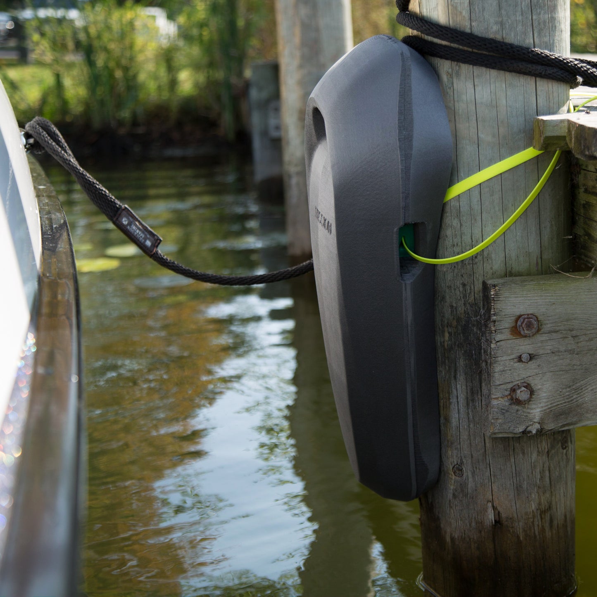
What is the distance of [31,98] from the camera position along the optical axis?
13453mm

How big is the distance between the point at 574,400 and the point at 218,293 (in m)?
3.35

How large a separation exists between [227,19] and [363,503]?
995cm

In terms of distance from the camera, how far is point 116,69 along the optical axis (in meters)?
12.1

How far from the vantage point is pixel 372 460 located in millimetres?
1838

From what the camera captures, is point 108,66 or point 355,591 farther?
point 108,66

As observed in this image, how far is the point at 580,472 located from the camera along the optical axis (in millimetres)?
2688

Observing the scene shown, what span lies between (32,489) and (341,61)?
4.00 ft

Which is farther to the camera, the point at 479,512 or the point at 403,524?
the point at 403,524

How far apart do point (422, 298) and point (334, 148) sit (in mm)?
392

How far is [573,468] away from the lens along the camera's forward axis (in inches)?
73.0

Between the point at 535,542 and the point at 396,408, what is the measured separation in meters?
0.49

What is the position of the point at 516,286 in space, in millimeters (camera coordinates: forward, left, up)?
(1613, -472, 27)

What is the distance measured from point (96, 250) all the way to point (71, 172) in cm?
364

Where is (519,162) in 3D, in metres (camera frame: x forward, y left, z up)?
(1.62, -0.48, 0.29)

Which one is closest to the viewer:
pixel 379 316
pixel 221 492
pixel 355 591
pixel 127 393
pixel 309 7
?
pixel 379 316

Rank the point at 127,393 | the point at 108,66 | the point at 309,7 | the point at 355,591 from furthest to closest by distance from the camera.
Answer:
the point at 108,66 → the point at 309,7 → the point at 127,393 → the point at 355,591

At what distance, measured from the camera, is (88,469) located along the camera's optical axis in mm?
2846

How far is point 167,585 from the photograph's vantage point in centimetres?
218

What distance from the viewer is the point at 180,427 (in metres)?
3.10

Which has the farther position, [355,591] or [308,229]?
[308,229]

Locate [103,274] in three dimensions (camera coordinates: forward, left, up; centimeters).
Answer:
(527, 138, 17)

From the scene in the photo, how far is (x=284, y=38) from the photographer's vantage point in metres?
4.77
